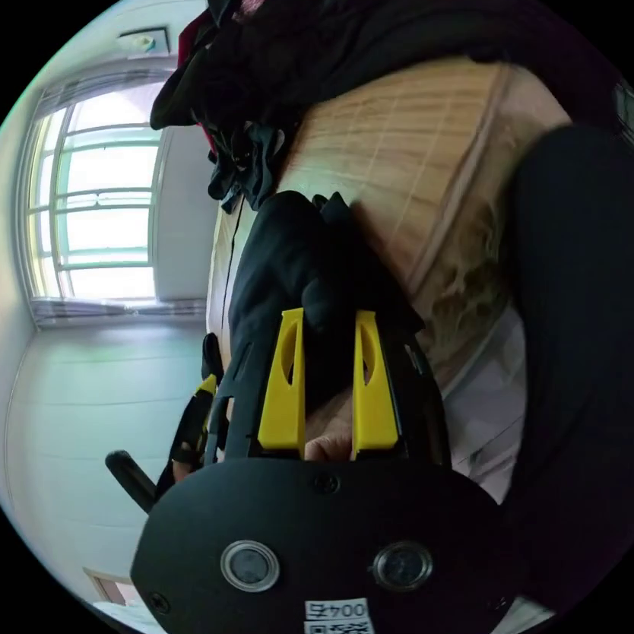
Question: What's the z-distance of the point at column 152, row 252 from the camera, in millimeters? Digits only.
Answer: 1896

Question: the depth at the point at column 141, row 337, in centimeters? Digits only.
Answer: 216.2

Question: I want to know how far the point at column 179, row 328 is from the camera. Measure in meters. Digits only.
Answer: 2.532

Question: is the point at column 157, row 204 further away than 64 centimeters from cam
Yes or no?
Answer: yes

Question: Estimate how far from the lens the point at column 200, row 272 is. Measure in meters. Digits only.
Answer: 2.326

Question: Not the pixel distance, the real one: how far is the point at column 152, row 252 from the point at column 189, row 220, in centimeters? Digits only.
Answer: 58.0

